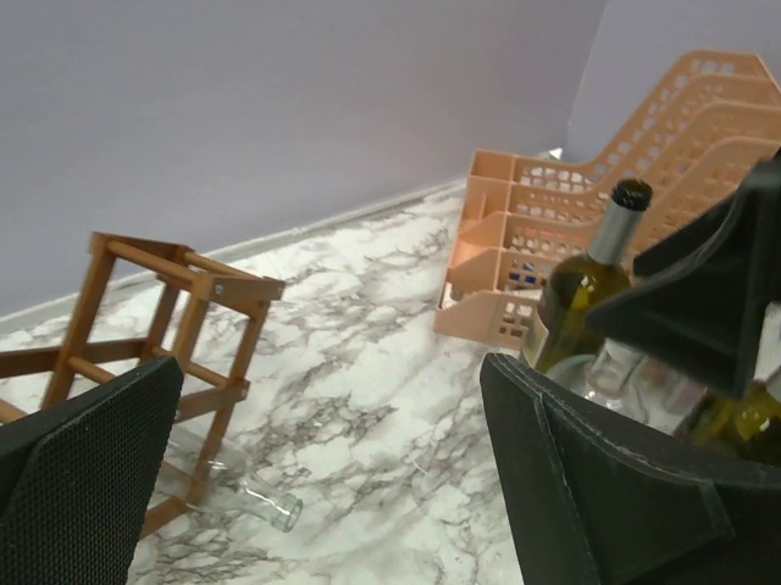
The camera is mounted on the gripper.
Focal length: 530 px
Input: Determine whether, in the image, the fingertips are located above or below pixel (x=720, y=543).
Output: above
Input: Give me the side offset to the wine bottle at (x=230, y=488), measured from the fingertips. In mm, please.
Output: 118 mm to the left
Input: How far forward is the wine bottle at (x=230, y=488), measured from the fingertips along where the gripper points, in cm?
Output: 11.6 cm
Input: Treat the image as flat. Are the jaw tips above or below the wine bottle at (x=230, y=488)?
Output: above
